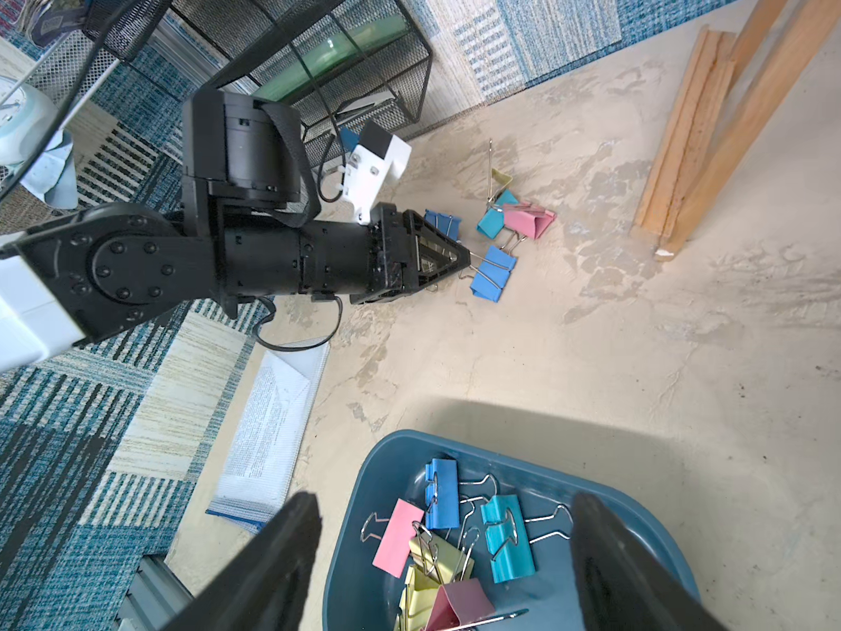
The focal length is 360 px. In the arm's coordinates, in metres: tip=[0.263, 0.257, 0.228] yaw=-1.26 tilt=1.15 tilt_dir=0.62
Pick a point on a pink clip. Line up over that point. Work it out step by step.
Pink clip: at (394, 544)
Spot straight below the gripper: (616, 552)
Offset right in the image ≈ -0.170 m
Offset up in the image ≈ 0.005 m
Image right, in the arm's axes = (cos(yaw), sin(yaw)) = (cos(-1.26), sin(-1.26)) = (0.306, -0.952)
Image up, in the arm's axes = (-sin(yaw), cos(yaw)) = (0.952, 0.306)
Move = offset right × image right + offset up × image up = -0.170 × (0.306, -0.952) + 0.005 × (0.952, 0.306) = (-0.047, 0.163) m
New position = tip + move = (0.263, 0.257) + (-0.047, 0.163) = (0.216, 0.420) m
Distance to move = √((-0.047)² + 0.163²) = 0.170 m
Already lined up (within 0.02 m)? 0.170 ≥ 0.02, so no
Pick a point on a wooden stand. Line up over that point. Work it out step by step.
Wooden stand: at (721, 56)
Spot straight below the gripper: (616, 552)
Offset right in the image ≈ 0.176 m
Offset up in the image ≈ 0.324 m
Image right, in the arm's axes = (cos(yaw), sin(yaw)) = (cos(-1.26), sin(-1.26)) = (0.306, -0.952)
Image up, in the arm's axes = (-sin(yaw), cos(yaw)) = (0.952, 0.306)
Move = offset right × image right + offset up × image up = 0.176 × (0.306, -0.952) + 0.324 × (0.952, 0.306) = (0.362, -0.068) m
New position = tip + move = (0.263, 0.257) + (0.362, -0.068) = (0.625, 0.189) m
Distance to move = √(0.362² + (-0.068)²) = 0.368 m
Already lined up (within 0.02 m)? 0.368 ≥ 0.02, so no
